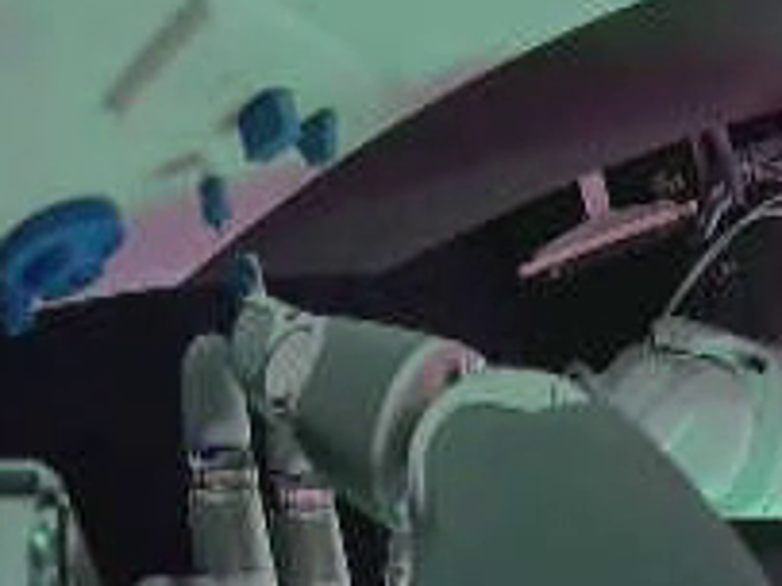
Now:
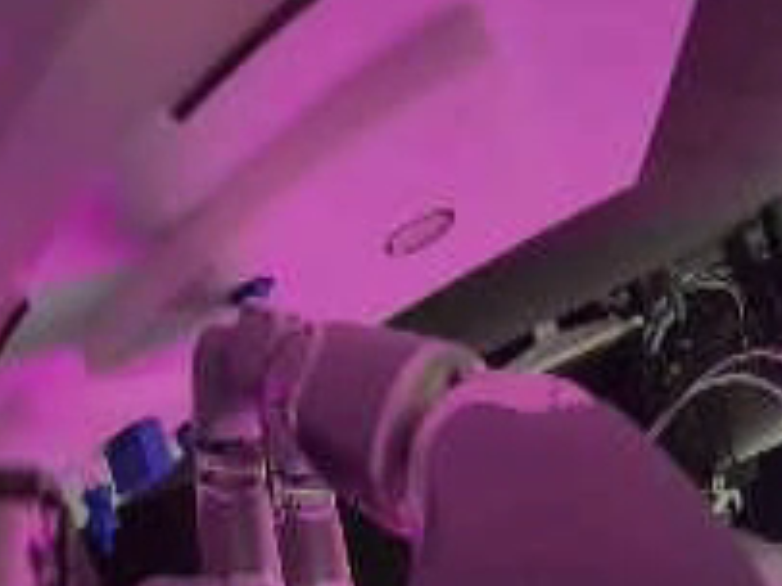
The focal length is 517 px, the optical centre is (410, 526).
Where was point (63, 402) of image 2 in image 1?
[229, 32]
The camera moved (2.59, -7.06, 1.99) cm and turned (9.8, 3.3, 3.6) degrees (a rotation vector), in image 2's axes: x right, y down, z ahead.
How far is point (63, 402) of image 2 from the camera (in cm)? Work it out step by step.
In image 1: (229, 32)
Lens distortion: too large to triangulate
Depth by eye ≈ 12.6 cm
